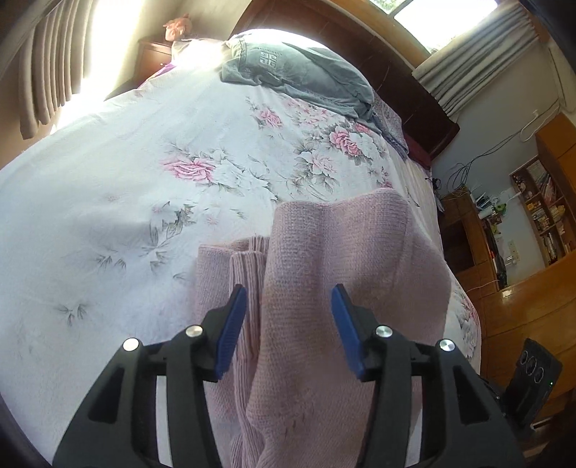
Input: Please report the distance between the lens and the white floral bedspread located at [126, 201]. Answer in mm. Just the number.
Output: 213
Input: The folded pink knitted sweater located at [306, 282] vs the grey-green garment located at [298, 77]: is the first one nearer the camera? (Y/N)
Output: Y.
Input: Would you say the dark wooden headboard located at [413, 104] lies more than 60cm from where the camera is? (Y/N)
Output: Y.
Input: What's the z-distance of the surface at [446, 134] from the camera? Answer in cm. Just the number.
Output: 132.4
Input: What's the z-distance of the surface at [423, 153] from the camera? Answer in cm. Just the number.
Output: 131.6
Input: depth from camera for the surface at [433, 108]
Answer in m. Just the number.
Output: 1.182
